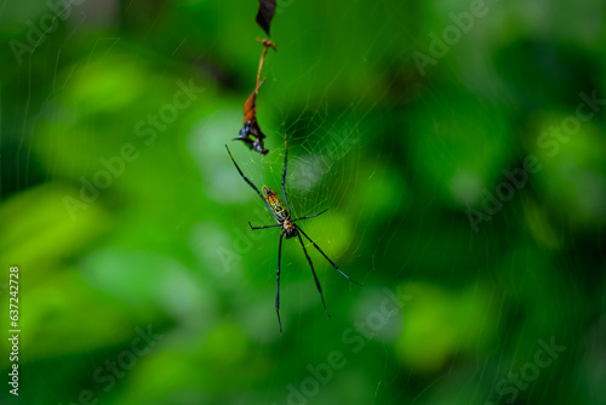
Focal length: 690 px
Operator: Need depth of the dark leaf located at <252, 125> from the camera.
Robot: About 0.37 m.
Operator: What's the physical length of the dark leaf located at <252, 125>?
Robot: Approximately 0.04 m.
